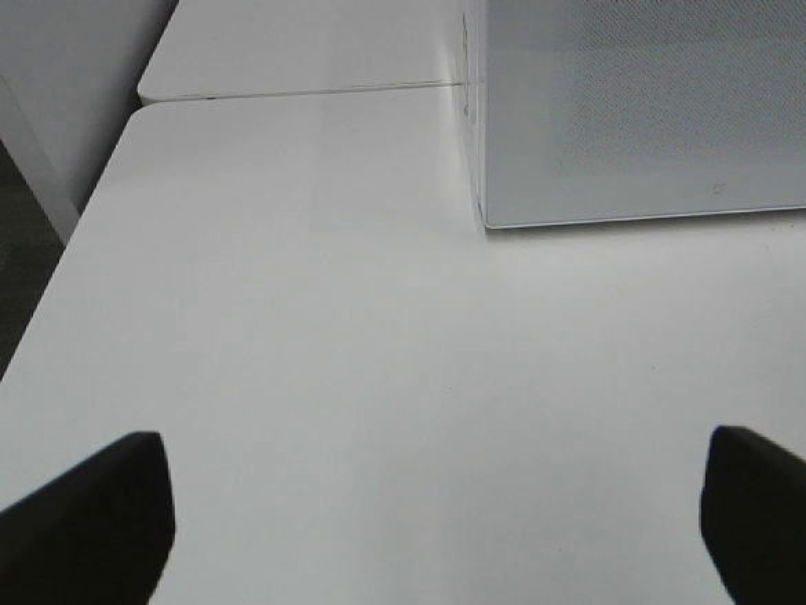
[request] how far do I still have to push forward to be even with the white box-shaped microwave oven
[millimeters] Tell me briefly.
[reply] 341 mm.
[request] The white box-shaped microwave oven, left or right of the fingertips, and how much? [millimeters] Tell me briefly.
[reply] That's 114 mm to the right.
[request] Tool frame: the white box-shaped microwave oven's up/down offset from the tool axis? [millimeters] Tell me briefly.
[reply] Offset is 32 mm up.
